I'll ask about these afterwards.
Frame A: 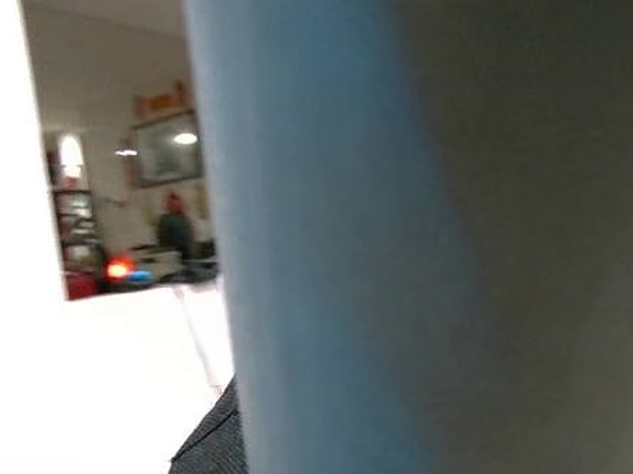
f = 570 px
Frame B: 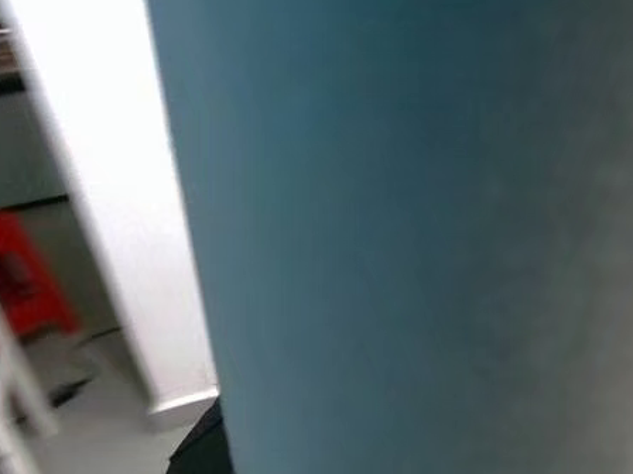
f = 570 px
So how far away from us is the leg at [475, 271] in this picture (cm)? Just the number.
4
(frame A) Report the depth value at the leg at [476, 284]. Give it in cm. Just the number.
4
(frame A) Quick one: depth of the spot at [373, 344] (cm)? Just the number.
5
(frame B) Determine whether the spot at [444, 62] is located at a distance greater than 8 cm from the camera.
no
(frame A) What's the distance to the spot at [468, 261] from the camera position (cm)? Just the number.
4
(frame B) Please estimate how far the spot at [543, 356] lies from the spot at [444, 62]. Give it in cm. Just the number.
2
